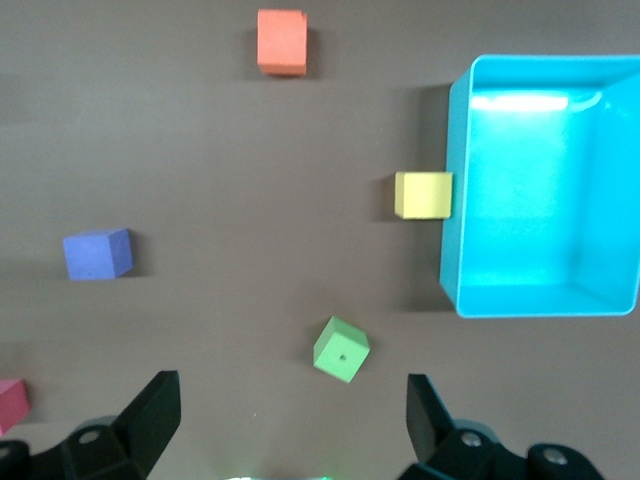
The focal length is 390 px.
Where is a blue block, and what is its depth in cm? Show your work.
Position in the image: (96, 254)
Opposite edges: (95, 231), (100, 279)
Size in pixels = √((100 - 95)² + (279 - 231)²) = 48 px
Physical size ≈ 6.6 cm
Depth = focal length × physical size / size in pixels = 390 × 6.6 / 48 = 53.6 cm
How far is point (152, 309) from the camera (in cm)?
60.2
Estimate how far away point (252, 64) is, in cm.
53.4
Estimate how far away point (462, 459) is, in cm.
9.6
